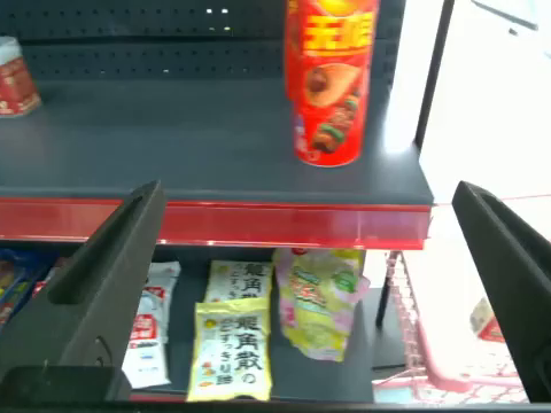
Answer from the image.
### Need the farther of the surface at (79, 24) and the surface at (7, 308) from the camera. Reply in plain English.
It's the surface at (7, 308).

### The surface at (88, 70) or the surface at (230, 312): which one is farther away from the camera? Reply in plain English.
The surface at (230, 312) is deeper.

### Please report the distance between the lens and the surface at (246, 146). (Unit: centimeters) Reply in plain English.
The surface at (246, 146) sits about 39.8 centimeters away.

### What is the depth value of the surface at (15, 25), in centimeters? Reply in plain English.
Approximately 55.4 centimeters.

### distance camera the surface at (341, 279)
(Unit: centimeters) Reply in plain English.
55.9 centimeters.

